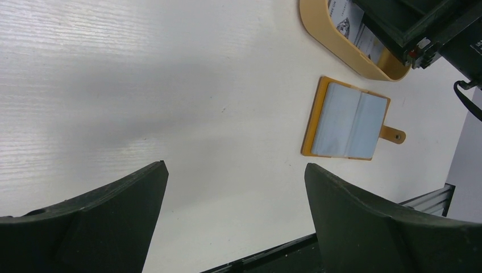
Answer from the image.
To bring the tool in line with the tan tray at pixel 314,12, nudge it right.
Depth-wise, along the approach, the tan tray at pixel 314,12 lies in front of the fingers by 171 millimetres.
